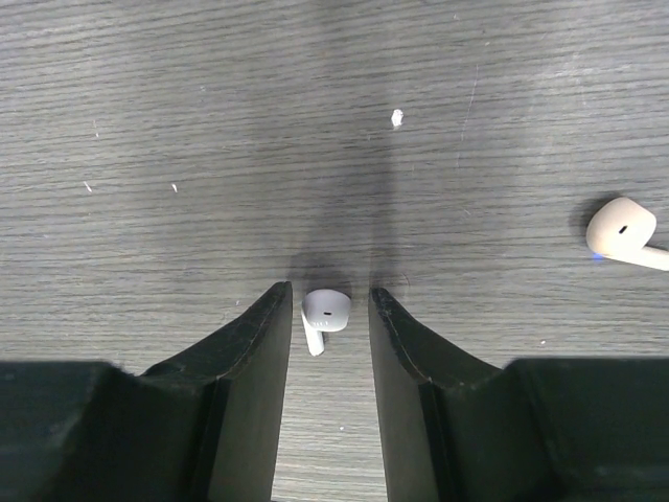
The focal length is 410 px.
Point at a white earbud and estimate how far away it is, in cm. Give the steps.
Position in the image: (326, 307)
Opposite edges: (303, 322), (346, 322)
Apparent span = 346 - 303 = 43 px
Actual span ~ 1.6 cm
Distance = focal length * actual span / apparent span = 410 * 1.6 / 43 = 15.3 cm
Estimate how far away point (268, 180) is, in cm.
13.7
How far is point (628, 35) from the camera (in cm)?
10.5
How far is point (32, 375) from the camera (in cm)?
3.3
